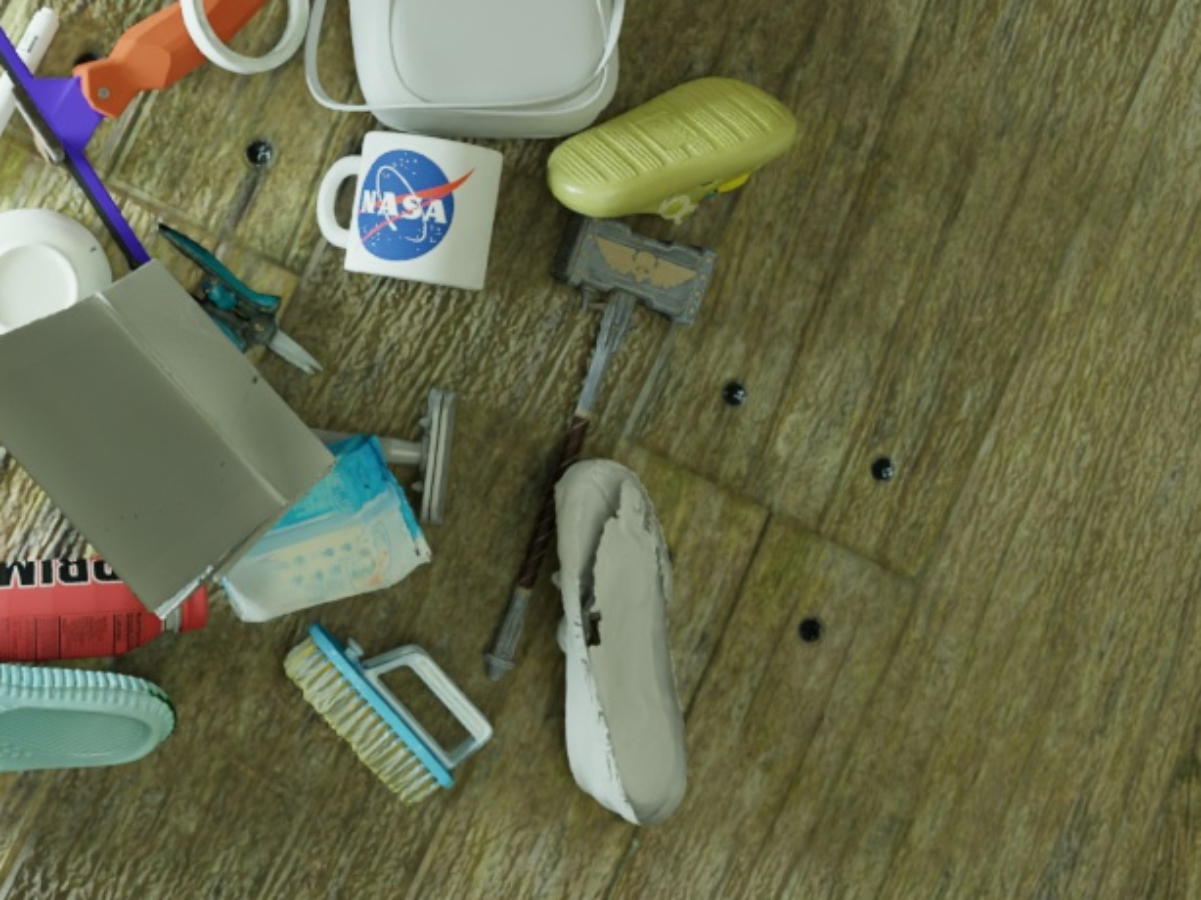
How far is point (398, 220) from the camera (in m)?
1.13
